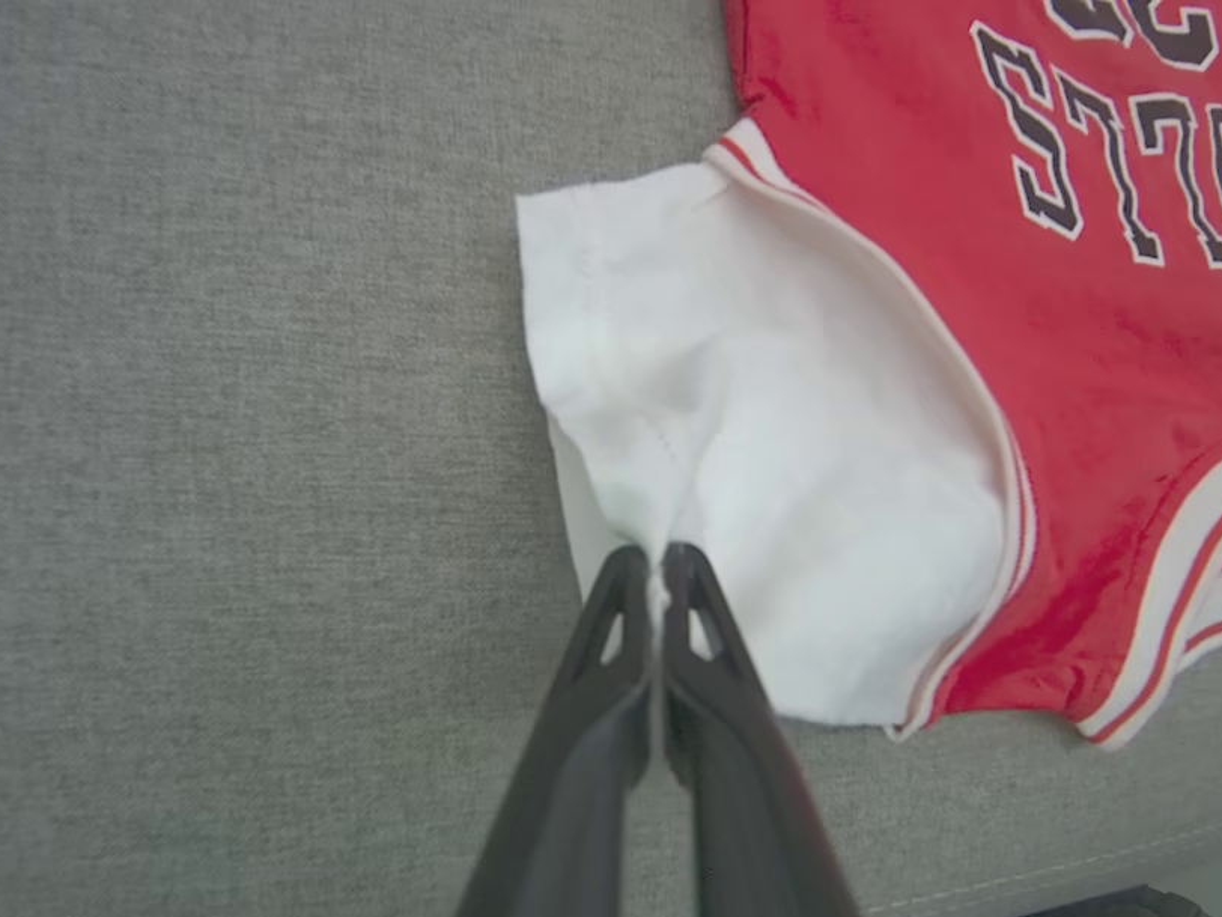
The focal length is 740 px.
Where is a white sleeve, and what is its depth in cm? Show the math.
Location: (754, 408)
Edge pixels: (707, 165), (833, 723)
Span in pixels = sqrt((833 - 707)**2 + (723 - 165)**2) = 572 px
Actual span ~ 12.5 cm
Depth = focal length * actual span / span in pixels = 740 * 12.5 / 572 = 16.2 cm
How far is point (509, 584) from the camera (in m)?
0.152
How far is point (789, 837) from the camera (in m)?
0.064
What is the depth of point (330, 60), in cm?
15.5
